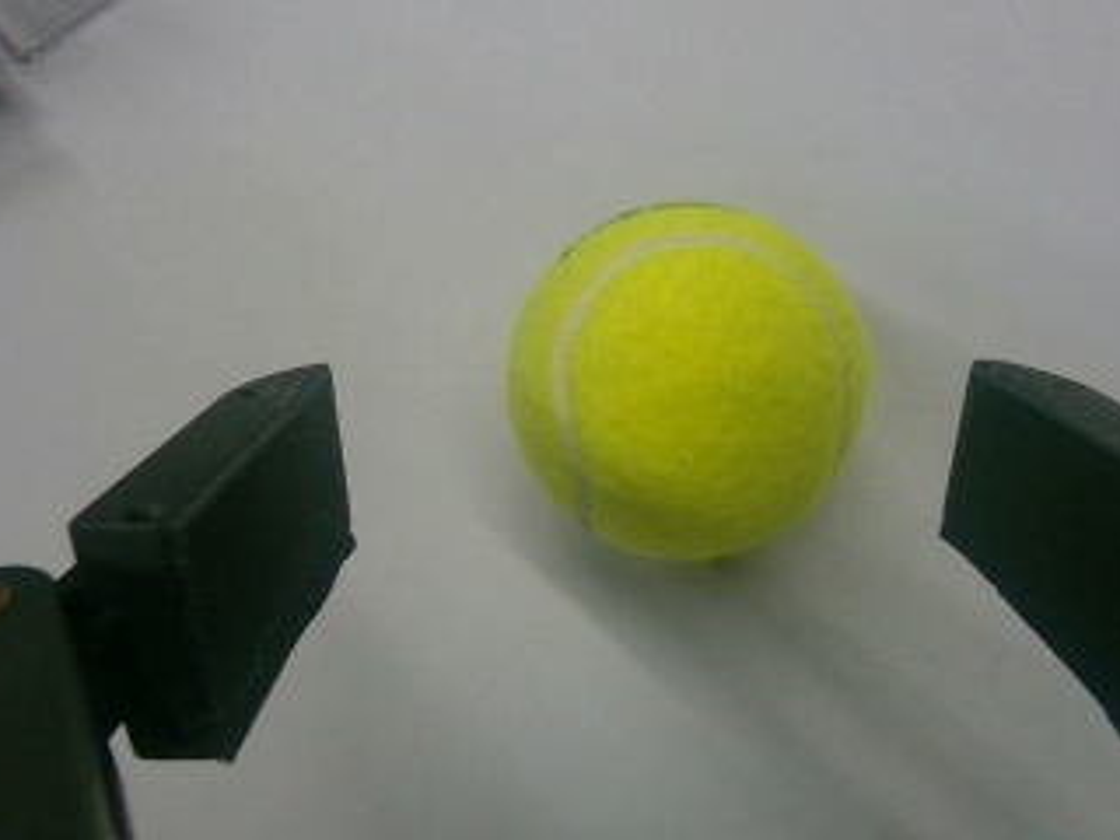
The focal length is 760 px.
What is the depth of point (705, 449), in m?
0.113
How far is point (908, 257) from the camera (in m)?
0.185
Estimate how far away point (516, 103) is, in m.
0.244
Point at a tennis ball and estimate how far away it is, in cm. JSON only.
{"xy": [691, 379], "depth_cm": 11.1}
